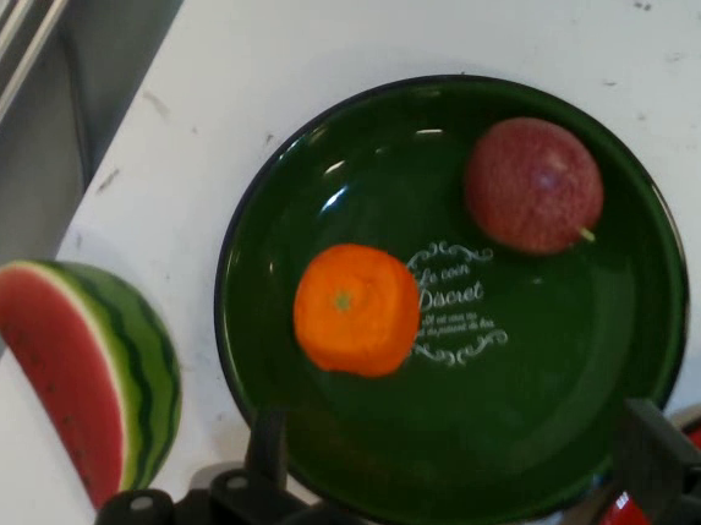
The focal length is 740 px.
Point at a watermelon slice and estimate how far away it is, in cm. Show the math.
Location: (83, 375)
Edge pixels: (44, 261), (158, 470)
Apparent size = √((158 - 44)² + (470 - 261)²) = 238 px
True size ≈ 12.4 cm
Distance from the camera = focal length · true size / apparent size = 740 · 12.4 / 238 = 38.6 cm
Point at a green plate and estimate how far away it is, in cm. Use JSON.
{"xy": [530, 403], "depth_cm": 36.3}
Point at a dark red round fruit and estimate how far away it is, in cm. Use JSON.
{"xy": [532, 184], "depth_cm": 33.6}
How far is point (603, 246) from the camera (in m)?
0.368
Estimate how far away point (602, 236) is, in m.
0.368
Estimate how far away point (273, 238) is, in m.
0.400
